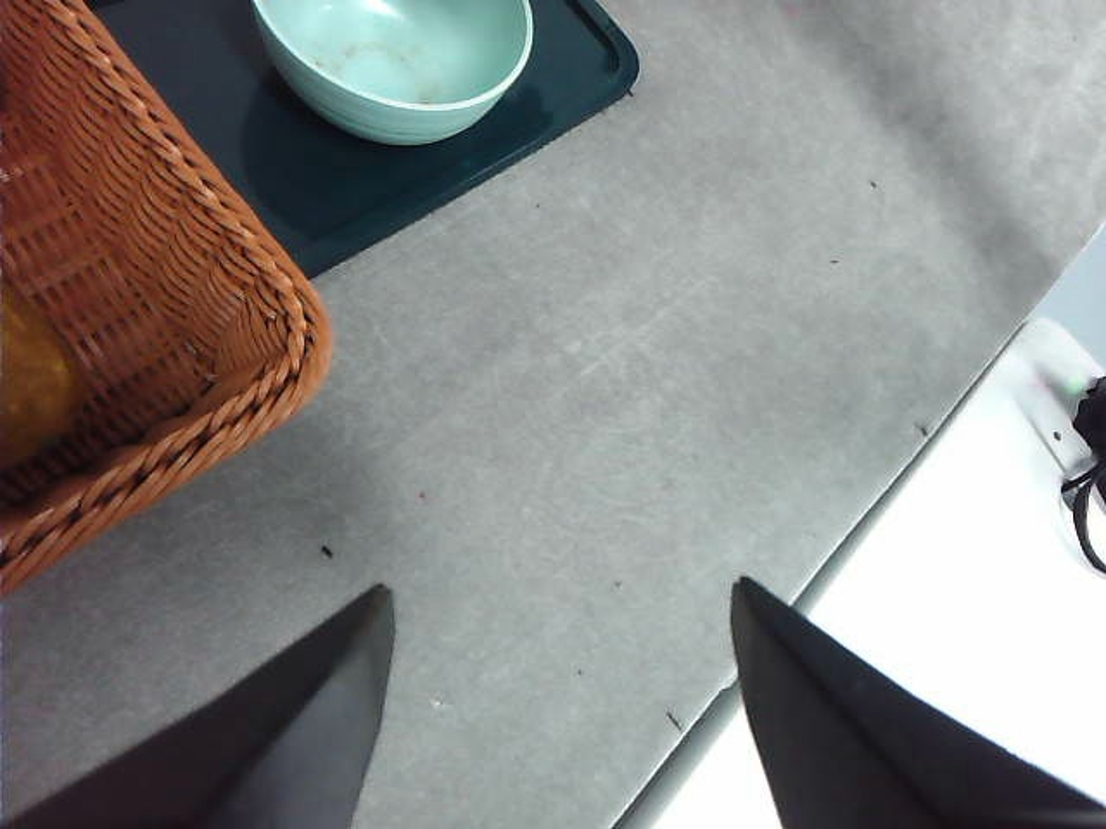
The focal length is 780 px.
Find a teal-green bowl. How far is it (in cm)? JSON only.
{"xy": [394, 59], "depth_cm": 39.3}
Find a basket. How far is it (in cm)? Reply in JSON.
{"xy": [140, 346], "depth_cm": 29.7}
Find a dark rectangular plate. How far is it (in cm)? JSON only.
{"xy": [348, 173], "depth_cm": 36.2}
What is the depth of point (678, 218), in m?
0.425
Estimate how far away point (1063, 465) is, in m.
0.459
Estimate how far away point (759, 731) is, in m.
0.108
